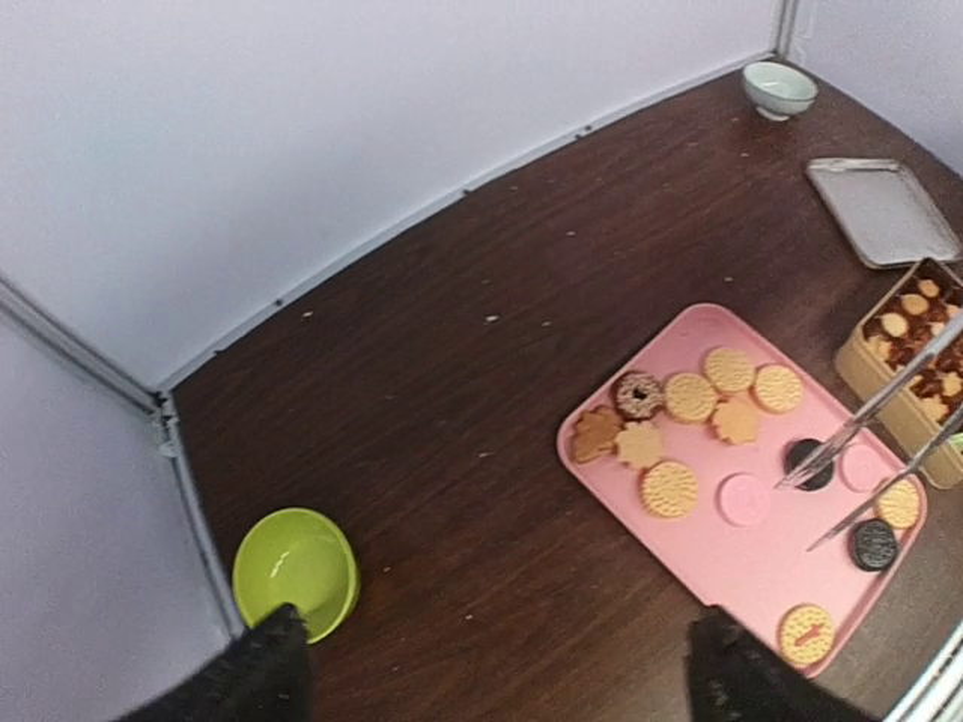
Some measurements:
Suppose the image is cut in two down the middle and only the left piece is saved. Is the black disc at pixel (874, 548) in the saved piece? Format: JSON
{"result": "no"}
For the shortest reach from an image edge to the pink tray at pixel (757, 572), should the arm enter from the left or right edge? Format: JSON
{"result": "right"}
